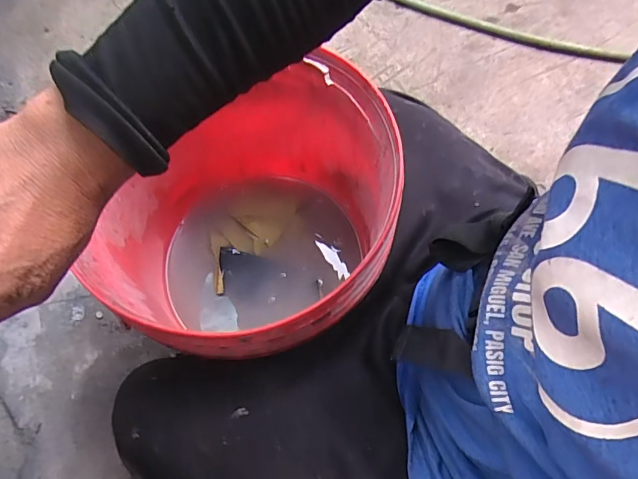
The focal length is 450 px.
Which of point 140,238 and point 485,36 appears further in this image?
point 485,36

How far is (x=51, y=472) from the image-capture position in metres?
0.63

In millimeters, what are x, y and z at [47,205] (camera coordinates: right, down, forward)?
(-132, -16, 223)

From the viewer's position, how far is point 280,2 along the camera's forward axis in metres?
0.23

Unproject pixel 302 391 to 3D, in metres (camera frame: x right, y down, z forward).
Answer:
(-0.015, 0.135, 0.398)

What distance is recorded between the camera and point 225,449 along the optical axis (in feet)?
1.25

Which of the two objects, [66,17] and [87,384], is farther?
[66,17]

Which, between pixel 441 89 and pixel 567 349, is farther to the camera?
pixel 441 89

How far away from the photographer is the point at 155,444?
1.328 ft

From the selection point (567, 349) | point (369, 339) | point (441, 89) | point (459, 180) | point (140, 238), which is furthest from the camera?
point (441, 89)

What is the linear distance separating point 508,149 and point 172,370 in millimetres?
694

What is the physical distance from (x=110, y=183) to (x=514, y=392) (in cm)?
24.9

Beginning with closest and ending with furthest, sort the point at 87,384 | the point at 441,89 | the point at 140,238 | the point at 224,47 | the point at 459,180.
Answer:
1. the point at 224,47
2. the point at 459,180
3. the point at 140,238
4. the point at 87,384
5. the point at 441,89

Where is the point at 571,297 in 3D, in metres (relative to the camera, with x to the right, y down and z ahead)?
(0.112, 0.026, 0.198)

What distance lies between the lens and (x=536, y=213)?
289 mm

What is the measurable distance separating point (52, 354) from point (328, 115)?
0.56 m

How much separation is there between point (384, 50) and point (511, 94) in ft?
0.86

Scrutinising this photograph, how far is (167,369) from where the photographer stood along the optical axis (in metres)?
0.45

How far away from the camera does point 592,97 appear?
905mm

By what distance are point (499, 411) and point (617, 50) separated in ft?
3.19

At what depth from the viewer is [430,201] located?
1.604 ft

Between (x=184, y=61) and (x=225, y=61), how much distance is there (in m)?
0.02

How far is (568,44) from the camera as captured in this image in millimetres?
935
